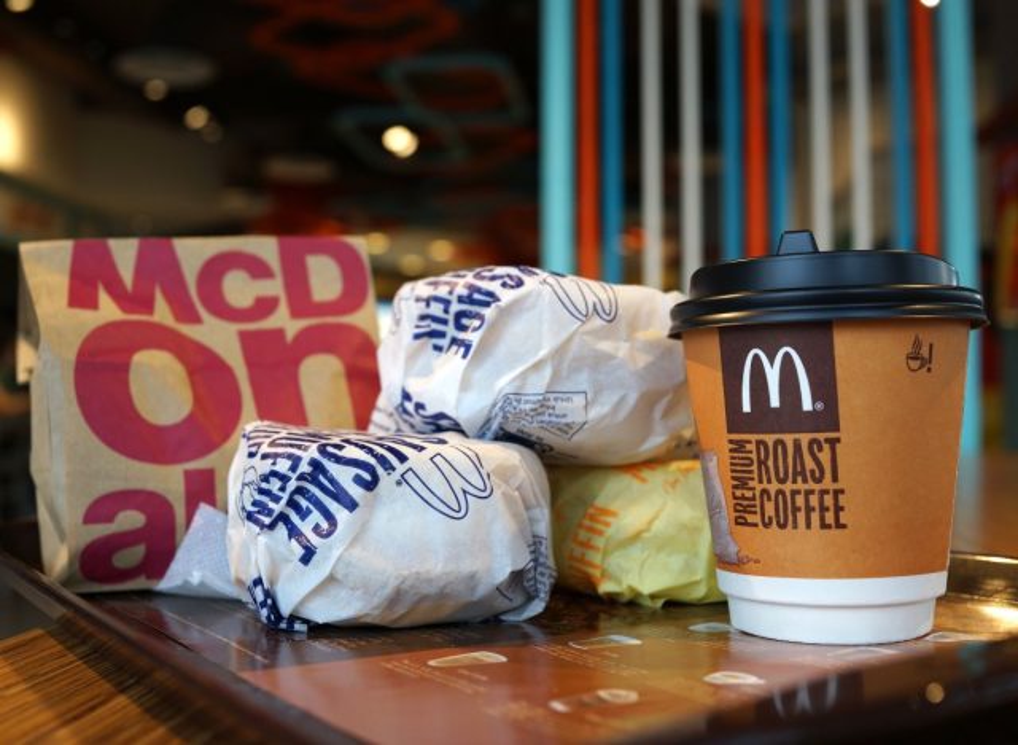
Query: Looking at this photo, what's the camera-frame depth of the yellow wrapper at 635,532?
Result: ~55.4cm
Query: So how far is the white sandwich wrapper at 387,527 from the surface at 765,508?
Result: ~11.2cm
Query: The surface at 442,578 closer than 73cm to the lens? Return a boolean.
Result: true
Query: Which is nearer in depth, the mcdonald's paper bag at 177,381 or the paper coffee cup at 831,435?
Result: the paper coffee cup
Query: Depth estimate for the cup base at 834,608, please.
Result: ~47.5cm
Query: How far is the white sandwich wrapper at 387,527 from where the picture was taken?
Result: ~50.4cm
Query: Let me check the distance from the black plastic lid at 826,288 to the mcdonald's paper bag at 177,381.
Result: ~26.3cm
